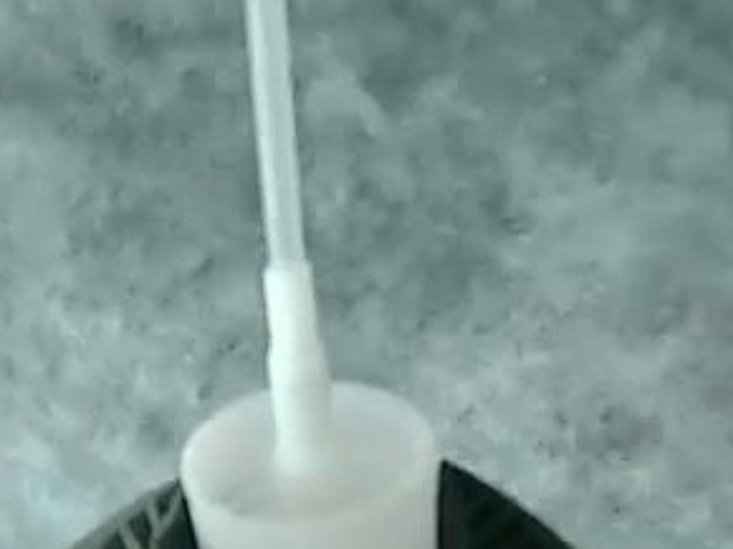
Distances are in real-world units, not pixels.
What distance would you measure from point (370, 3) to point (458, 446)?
0.240ft

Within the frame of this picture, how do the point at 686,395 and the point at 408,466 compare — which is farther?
the point at 686,395

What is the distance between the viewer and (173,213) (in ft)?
0.634

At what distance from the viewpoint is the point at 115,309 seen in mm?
201

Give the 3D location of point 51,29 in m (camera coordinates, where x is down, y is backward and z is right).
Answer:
(-0.039, -0.185, -0.050)

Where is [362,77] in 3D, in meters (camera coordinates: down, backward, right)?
(-0.030, -0.174, -0.001)

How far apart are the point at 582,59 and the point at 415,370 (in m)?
0.056

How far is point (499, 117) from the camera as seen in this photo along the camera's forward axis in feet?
0.564

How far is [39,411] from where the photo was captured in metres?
0.209

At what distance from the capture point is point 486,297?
0.594ft

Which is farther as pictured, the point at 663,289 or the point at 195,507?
the point at 663,289

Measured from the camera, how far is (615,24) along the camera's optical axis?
16.5 cm

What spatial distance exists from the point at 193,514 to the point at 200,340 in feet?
0.281

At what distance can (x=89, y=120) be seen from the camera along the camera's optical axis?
18.9cm

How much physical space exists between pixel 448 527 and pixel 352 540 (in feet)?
0.042

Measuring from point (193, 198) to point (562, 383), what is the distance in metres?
0.068

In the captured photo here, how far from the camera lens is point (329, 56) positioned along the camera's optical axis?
17.3 centimetres

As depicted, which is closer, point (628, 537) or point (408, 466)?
point (408, 466)

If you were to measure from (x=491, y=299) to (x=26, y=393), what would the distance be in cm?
8.8

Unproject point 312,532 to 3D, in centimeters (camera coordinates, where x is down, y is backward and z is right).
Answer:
(2.5, -11.1, -0.5)

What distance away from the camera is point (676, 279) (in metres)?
0.176
